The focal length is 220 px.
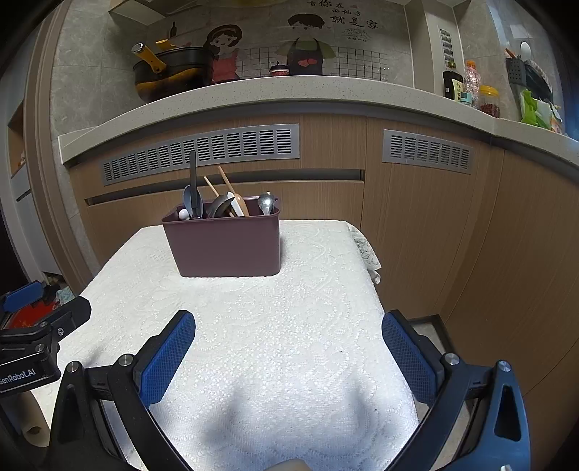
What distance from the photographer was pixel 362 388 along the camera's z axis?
0.612ft

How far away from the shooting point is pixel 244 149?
1.516 ft

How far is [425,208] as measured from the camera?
0.51 m

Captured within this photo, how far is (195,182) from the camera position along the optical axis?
0.35 meters

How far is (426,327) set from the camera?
2.587 feet

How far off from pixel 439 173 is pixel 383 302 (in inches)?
17.62

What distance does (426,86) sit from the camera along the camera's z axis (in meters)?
0.66

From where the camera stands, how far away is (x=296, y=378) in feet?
0.67

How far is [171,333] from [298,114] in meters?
0.47

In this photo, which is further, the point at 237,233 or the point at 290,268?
the point at 290,268

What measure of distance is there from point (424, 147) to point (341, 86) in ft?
0.81

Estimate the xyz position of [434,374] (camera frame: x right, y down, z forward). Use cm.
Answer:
(5.1, 4.5, 5.6)

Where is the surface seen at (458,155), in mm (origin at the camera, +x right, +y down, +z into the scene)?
(451, -239, 423)

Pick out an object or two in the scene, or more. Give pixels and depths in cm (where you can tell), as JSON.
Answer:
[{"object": "stone counter", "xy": [290, 90], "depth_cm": 37.2}, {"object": "dark maroon utensil caddy", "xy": [224, 242], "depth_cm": 32.2}, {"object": "black-handled utensil", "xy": [193, 181], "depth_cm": 34.6}, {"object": "white lace cloth", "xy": [275, 326]}]

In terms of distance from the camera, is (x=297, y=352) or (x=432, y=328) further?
(x=432, y=328)

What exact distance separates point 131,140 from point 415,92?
70.4 cm

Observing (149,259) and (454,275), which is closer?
(149,259)

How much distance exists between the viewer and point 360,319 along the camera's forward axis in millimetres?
270
